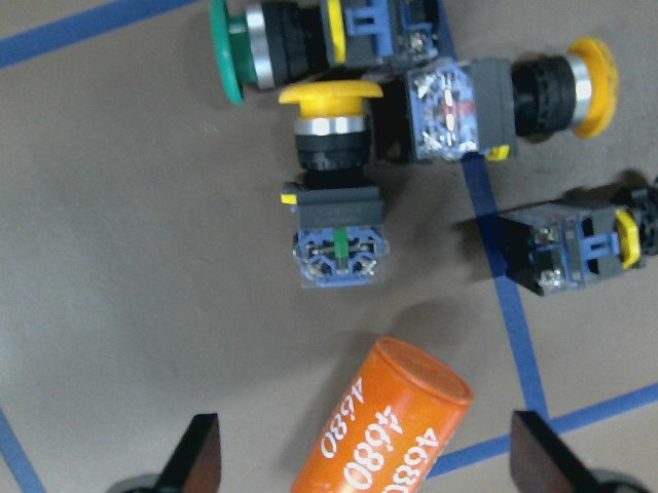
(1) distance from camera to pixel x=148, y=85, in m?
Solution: 0.193 m.
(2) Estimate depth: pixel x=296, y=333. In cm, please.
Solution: 21.8 cm.
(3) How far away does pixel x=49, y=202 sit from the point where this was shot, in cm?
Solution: 19.9 cm.
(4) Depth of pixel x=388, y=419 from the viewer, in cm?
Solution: 18.3 cm.
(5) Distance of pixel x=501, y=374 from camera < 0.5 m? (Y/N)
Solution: Y.
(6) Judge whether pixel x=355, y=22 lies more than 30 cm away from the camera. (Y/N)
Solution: N.
